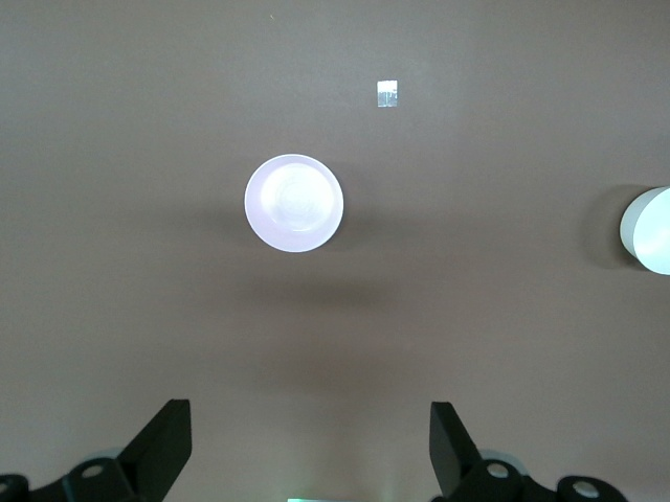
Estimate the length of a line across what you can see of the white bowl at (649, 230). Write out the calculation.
Actual span ~ 9.7 cm
Opposite edges: (644, 192), (644, 267)
Span in pixels = 267 - 192 = 75 px
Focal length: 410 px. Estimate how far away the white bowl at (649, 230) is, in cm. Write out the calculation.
Distance from the camera = focal length * actual span / span in pixels = 410 * 9.7 / 75 = 53.0 cm
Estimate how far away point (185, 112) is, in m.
0.502
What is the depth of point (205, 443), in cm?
65.2
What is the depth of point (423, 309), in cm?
58.4
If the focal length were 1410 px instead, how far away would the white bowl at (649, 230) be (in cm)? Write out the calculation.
Distance from the camera = focal length * actual span / span in pixels = 1410 * 9.7 / 75 = 182.4 cm
